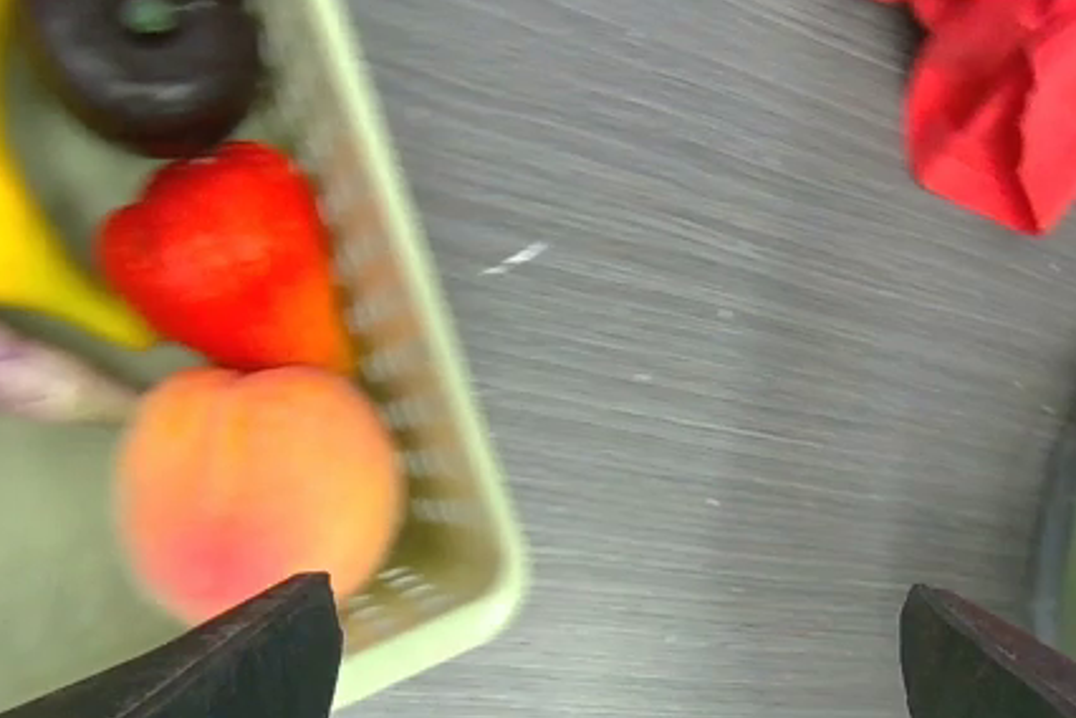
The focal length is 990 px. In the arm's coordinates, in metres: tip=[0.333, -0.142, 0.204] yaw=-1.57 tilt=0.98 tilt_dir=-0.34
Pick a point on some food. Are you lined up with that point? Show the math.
Food: at (140, 26)
Going straight down, the gripper lands at: (380, 552)
Gap right in the image ≈ -0.068 m
Gap up in the image ≈ 0.129 m
Image right, in the arm's axes = (cos(yaw), sin(yaw)) = (cos(-1.57), sin(-1.57)) = (0.001, -1.000)
Image up, in the arm's axes = (-sin(yaw), cos(yaw)) = (1.000, 0.001)
Move = gap right × image right + gap up × image up = -0.068 × (0.001, -1.000) + 0.129 × (1.000, 0.001) = (0.129, 0.068) m
Target = tip + move = (0.333, -0.142) + (0.129, 0.068) = (0.462, -0.074) m
Length of the move = √(0.129² + 0.068²) = 0.146 m
Lined up (within 0.02 m)? 0.146 ≥ 0.02, so no
